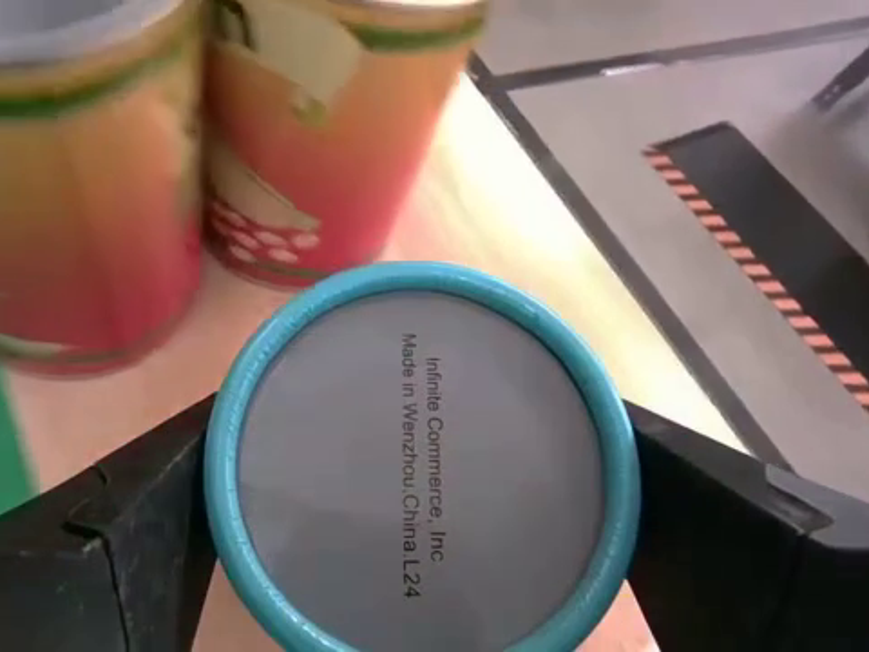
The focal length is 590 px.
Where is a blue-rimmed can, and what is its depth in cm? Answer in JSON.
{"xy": [422, 469], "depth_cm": 8.7}
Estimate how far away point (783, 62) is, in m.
2.27
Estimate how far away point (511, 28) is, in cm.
198.6
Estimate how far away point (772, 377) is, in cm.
146.2
